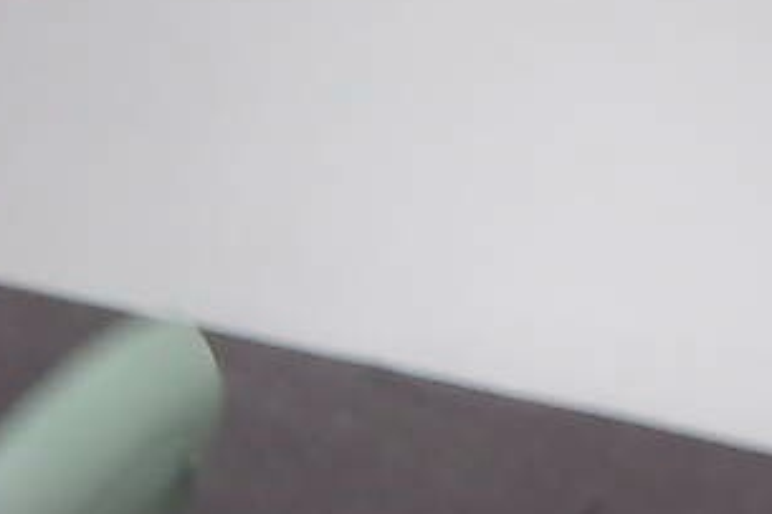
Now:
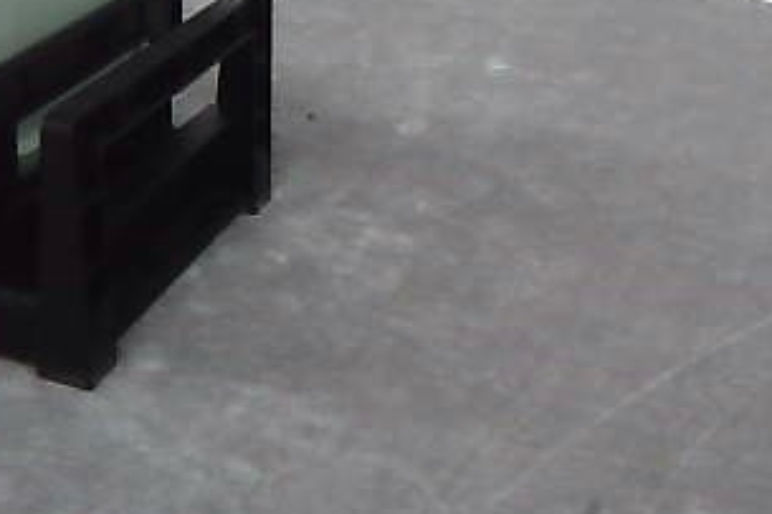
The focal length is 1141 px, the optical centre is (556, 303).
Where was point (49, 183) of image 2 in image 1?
out of view
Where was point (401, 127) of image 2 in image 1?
out of view
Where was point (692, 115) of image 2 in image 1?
out of view
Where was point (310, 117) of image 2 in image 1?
out of view
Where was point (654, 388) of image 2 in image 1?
out of view
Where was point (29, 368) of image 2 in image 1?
out of view
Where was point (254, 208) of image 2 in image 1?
out of view
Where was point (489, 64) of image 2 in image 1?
out of view
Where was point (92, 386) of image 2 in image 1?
out of view
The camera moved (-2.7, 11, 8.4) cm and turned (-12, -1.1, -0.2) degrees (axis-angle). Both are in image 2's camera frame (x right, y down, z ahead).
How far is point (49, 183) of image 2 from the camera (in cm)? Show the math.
Same point in image 1: out of view, so can't triangulate
Depth by eye ≈ 28.0 cm
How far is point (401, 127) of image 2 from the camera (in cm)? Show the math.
Same point in image 1: out of view, so can't triangulate
Depth by eye ≈ 48.1 cm
